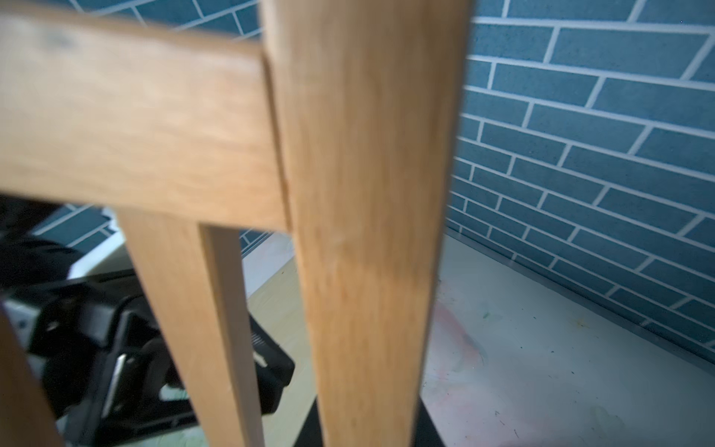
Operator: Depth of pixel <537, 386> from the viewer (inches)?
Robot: 15.8 inches or so.
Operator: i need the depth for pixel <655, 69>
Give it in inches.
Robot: Somewhere near 10.8 inches.
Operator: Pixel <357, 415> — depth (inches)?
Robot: About 2.2 inches from the camera.
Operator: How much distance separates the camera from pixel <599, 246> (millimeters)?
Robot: Its depth is about 419 millimeters.
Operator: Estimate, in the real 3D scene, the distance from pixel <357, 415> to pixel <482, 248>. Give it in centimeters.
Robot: Just about 58.5 centimeters.
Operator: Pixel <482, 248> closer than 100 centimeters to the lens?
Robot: yes
